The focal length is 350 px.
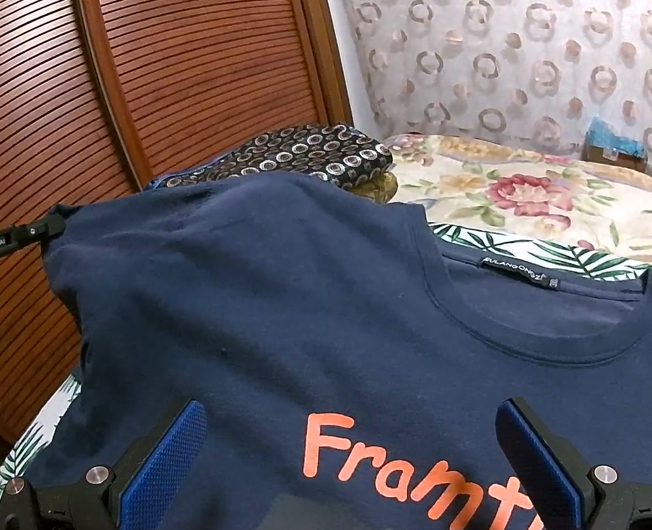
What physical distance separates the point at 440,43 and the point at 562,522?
1.988 meters

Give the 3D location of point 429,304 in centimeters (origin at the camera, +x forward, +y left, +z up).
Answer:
(25.1, -7.6, -2.9)

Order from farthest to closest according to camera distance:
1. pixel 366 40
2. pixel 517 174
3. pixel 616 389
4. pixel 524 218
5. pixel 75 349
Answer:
pixel 366 40
pixel 517 174
pixel 524 218
pixel 75 349
pixel 616 389

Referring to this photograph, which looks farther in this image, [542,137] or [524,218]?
[542,137]

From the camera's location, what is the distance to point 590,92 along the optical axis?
1.178 meters

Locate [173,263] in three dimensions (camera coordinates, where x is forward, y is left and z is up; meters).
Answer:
(0.259, 0.120, 0.004)

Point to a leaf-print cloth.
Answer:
[551,255]

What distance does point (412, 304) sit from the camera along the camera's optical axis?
0.253 metres

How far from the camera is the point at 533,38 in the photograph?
3.956 feet

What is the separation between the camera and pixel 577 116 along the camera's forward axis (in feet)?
4.238

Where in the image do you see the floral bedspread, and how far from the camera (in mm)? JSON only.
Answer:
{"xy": [551, 188], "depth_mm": 864}

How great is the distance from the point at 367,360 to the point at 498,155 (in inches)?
44.74

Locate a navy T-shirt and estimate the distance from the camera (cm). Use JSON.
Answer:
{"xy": [297, 323], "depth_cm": 25.0}

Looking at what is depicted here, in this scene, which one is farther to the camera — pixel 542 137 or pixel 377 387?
pixel 542 137

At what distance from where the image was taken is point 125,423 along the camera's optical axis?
8.34 inches

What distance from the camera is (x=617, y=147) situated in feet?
3.700

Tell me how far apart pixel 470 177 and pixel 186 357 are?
99.5 centimetres

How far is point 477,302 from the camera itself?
0.244 metres

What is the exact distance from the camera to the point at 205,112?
2.704ft

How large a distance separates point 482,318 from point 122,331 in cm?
26.4
